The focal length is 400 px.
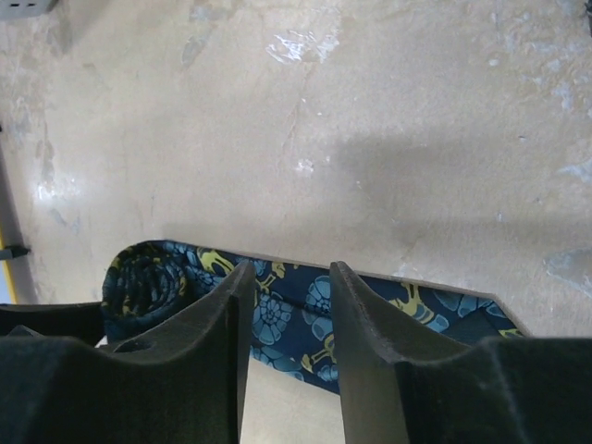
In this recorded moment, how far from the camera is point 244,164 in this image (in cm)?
24.7

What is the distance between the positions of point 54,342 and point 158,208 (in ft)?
0.942

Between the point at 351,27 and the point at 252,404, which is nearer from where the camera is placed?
the point at 351,27

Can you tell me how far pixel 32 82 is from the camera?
0.398 m

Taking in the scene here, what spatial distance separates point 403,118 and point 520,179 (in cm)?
5.6

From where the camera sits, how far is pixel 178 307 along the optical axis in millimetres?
273

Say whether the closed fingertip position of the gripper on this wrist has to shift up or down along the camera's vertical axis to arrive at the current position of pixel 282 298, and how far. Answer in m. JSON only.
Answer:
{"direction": "down", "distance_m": 0.027}

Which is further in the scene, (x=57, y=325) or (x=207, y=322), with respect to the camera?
(x=57, y=325)

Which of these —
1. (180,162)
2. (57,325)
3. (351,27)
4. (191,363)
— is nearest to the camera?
(191,363)

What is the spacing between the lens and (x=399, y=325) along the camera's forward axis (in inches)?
3.42

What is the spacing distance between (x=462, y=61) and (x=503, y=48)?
0.050 ft

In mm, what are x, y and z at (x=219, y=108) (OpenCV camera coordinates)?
(-48, -70, 251)

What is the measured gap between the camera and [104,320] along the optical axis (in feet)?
0.830

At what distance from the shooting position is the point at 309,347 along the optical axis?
0.224 m

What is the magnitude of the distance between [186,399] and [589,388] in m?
0.056

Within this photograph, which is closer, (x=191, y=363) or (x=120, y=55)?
(x=191, y=363)

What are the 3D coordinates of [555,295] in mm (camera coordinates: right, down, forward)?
(104, 29, 159)

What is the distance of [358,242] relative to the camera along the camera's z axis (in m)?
0.209

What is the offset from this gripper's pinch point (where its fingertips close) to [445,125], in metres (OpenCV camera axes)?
(0.065, -0.059, 0.023)

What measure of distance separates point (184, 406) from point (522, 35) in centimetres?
16.6

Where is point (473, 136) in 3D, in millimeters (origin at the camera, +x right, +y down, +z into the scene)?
(73, -35, 166)

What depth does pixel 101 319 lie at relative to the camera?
0.251 metres

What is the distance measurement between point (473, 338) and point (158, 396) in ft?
0.519

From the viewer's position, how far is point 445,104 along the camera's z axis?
6.72 inches

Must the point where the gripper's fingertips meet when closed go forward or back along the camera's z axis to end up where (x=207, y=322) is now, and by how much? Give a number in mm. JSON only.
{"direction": "back", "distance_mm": 60}

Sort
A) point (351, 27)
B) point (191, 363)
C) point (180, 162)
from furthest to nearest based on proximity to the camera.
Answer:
point (180, 162) → point (351, 27) → point (191, 363)

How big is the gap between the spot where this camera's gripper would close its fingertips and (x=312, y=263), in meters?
0.082
